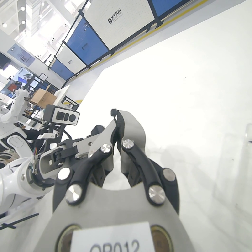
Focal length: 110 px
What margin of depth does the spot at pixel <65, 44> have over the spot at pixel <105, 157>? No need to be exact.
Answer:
approx. 300 centimetres
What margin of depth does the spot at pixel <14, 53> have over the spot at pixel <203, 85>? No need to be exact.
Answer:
approx. 302 centimetres
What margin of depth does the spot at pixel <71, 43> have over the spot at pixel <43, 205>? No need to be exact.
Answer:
approx. 133 centimetres
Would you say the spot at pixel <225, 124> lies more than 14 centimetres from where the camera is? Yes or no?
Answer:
yes
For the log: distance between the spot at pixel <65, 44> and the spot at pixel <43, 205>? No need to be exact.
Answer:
approx. 409 centimetres
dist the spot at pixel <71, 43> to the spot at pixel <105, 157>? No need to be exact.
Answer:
approx. 411 centimetres
